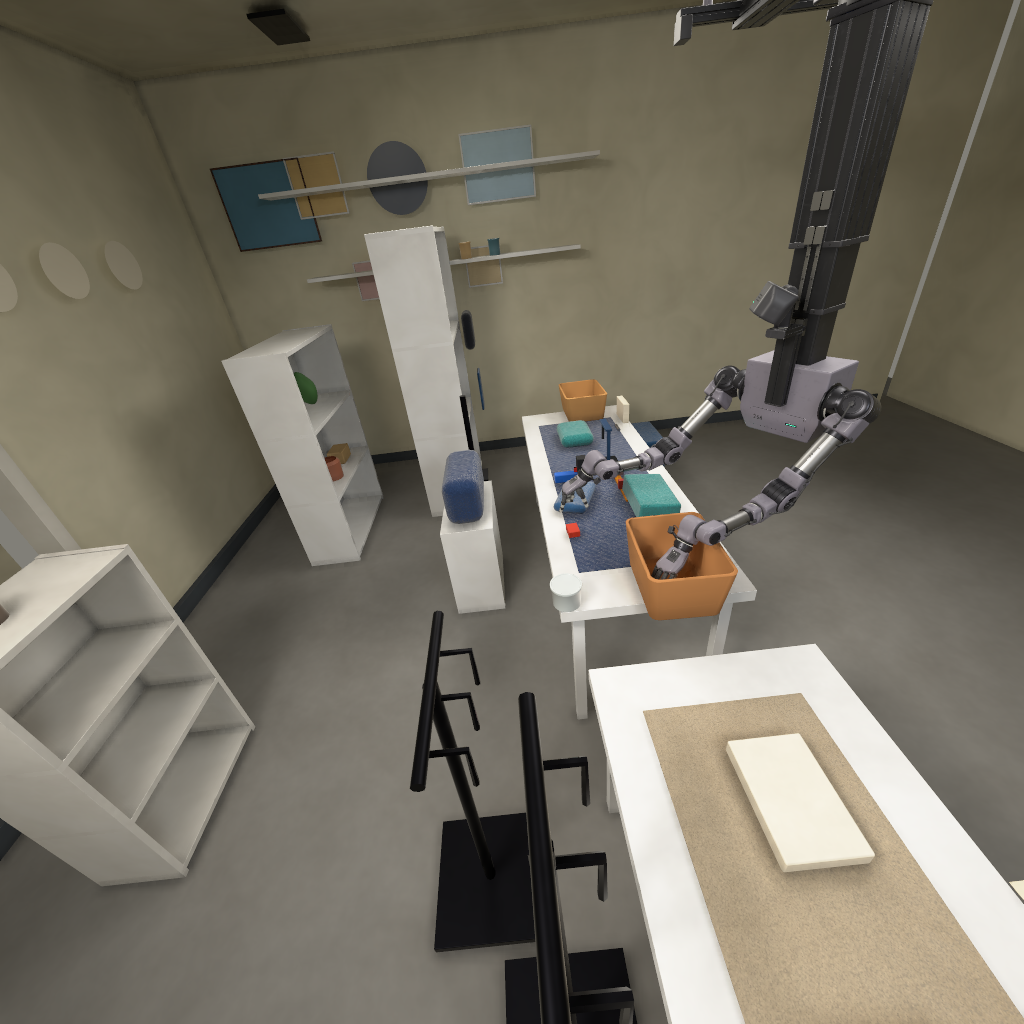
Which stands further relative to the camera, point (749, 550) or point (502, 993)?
point (749, 550)

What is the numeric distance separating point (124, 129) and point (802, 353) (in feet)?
13.909

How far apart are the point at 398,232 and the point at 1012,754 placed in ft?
12.163

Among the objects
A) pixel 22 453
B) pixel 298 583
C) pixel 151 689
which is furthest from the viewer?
pixel 298 583

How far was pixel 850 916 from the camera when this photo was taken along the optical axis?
0.856 m

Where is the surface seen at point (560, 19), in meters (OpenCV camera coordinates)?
(0.317, -3.223, 2.953)

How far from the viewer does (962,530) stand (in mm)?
2812

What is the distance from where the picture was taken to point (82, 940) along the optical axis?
1.545m

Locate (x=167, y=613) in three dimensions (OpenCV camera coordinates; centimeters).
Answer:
(-133.1, 39.2, 174.3)

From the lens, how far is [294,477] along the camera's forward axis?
286.3 centimetres

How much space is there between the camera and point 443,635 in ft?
8.345

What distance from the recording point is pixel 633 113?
327.7cm

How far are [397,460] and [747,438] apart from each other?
339.5 cm

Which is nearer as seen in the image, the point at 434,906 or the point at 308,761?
the point at 434,906

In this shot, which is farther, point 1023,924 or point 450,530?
point 450,530

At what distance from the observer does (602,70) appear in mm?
3146

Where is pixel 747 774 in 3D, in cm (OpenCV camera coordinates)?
(54.7, 61.0, 104.8)

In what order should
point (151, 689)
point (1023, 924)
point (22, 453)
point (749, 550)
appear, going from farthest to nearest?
point (749, 550), point (22, 453), point (151, 689), point (1023, 924)

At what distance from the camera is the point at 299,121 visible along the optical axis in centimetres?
320.6

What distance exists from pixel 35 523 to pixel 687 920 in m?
2.973

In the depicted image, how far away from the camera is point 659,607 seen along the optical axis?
1.481 meters

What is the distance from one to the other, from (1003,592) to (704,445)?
223.2cm

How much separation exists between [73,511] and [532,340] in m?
3.375
